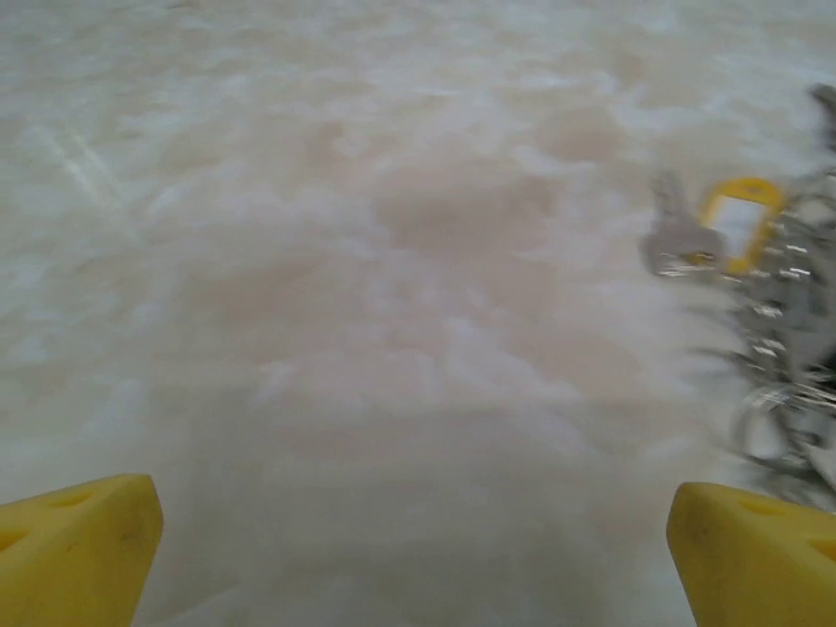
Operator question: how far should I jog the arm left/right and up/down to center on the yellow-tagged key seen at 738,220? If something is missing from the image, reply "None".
Right by 117 mm and up by 23 mm
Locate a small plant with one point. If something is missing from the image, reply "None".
None
